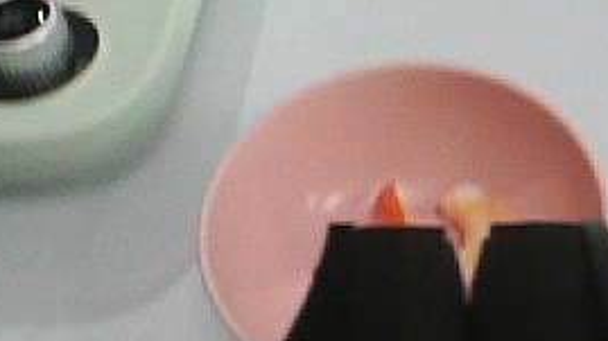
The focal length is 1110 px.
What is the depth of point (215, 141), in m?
0.466
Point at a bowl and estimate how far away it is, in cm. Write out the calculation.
Position in the image: (319, 204)
Endpoints: (202, 260), (551, 111)
Apparent span = √((551 − 202)² + (260 − 111)²) = 379 px
Real span ≈ 13.1 cm
Distance from the camera = focal length × real span ÷ apparent span = 1110 × 13.1 ÷ 379 = 38.4 cm
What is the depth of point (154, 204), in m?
0.444
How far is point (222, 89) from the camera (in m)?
0.485
